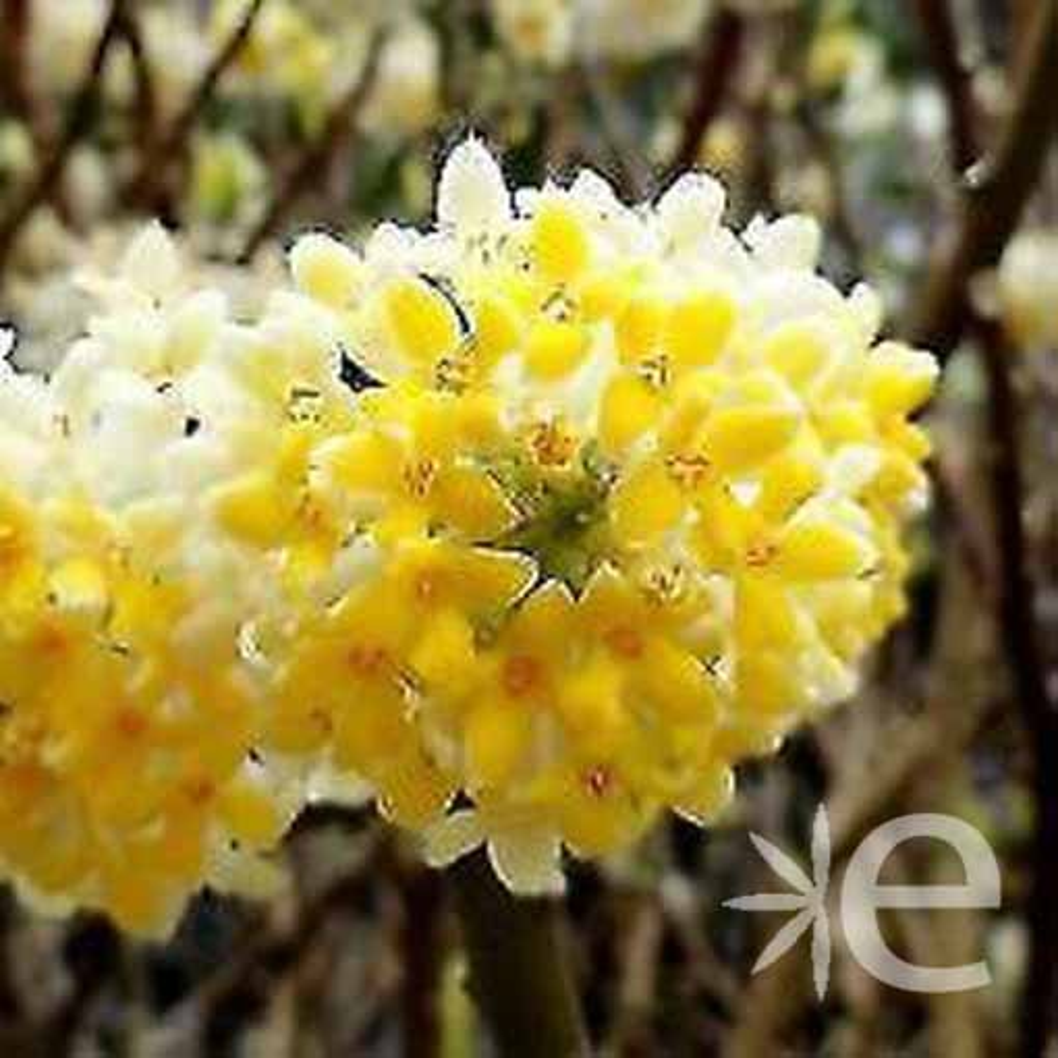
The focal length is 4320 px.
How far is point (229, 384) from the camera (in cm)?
28.4
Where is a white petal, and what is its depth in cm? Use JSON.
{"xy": [471, 189], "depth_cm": 29.1}
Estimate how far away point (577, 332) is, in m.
0.280
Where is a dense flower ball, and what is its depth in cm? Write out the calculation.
Position in the image: (598, 509)
Edge pixels: (449, 857), (716, 185)
Span in pixels = √((716 - 449)² + (857 - 185)²) = 723 px
Physical span ≈ 4.7 cm
Distance = focal length × physical span / span in pixels = 4320 × 4.7 / 723 = 28.1 cm
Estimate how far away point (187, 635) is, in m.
0.282
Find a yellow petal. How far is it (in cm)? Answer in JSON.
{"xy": [559, 241], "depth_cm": 28.3}
